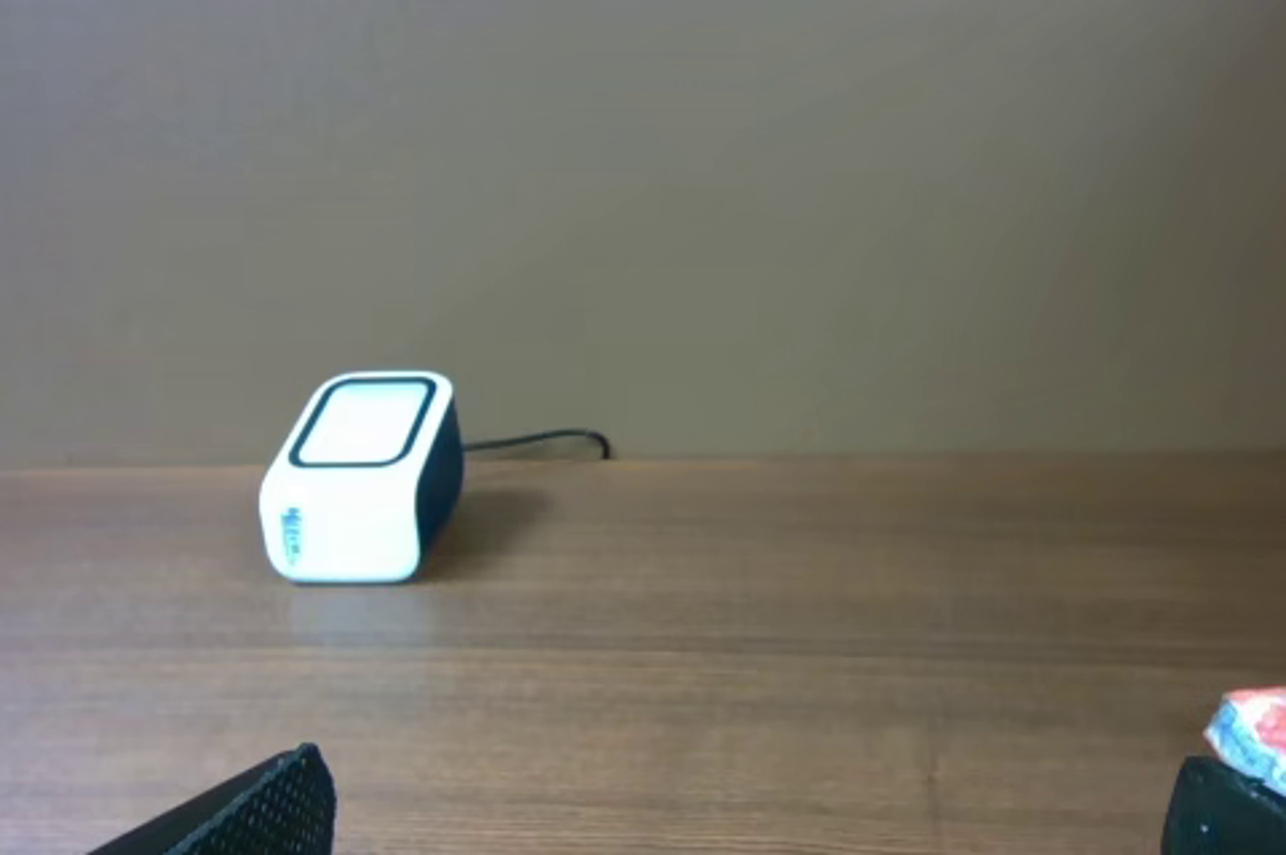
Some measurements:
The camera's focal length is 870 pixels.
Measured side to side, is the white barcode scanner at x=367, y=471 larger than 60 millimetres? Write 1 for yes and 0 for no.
1
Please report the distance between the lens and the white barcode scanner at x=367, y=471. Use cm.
48.2
